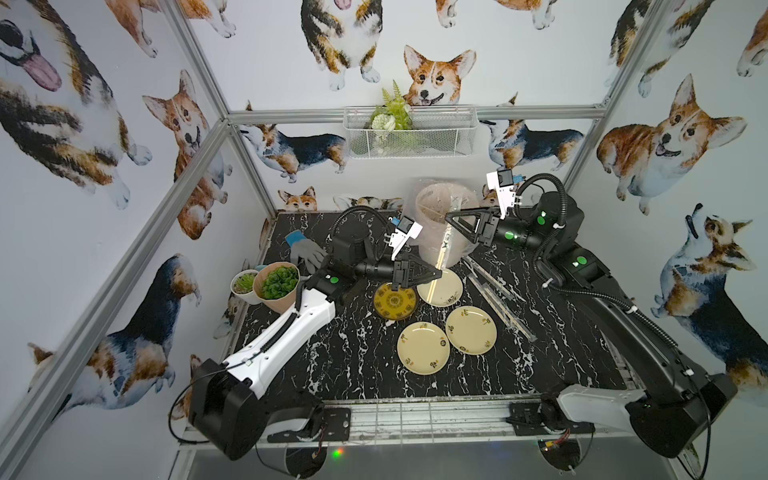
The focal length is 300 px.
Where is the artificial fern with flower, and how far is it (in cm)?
(392, 126), 83.0 cm
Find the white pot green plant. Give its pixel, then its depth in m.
(242, 281), 0.909 m
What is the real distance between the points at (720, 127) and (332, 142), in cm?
102.2
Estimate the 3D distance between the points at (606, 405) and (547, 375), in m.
0.317
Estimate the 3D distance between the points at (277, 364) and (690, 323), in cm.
91.6
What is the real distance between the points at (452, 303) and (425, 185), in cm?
39.2
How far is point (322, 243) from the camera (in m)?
1.140
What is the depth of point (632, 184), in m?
0.890
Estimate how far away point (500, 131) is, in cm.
102.5
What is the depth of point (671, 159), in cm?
75.9
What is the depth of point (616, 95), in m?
0.896
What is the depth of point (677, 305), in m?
0.745
